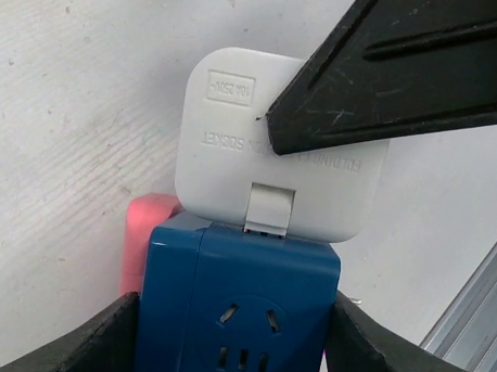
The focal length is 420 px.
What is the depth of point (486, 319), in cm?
33.1
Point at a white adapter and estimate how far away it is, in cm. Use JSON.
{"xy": [311, 195], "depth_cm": 13.5}
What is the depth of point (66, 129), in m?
0.226
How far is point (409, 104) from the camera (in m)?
0.104
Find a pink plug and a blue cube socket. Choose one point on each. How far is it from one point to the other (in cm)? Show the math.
Pink plug: at (150, 209), depth: about 15.3 cm
Blue cube socket: at (234, 315), depth: about 12.7 cm
Gap in the image plane: about 4.6 cm
Depth gap = 15.3 - 12.7 = 2.6 cm
Total distance = sqrt(gap in the image plane^2 + depth gap^2) = sqrt(4.6^2 + 2.6^2) = 5.3 cm
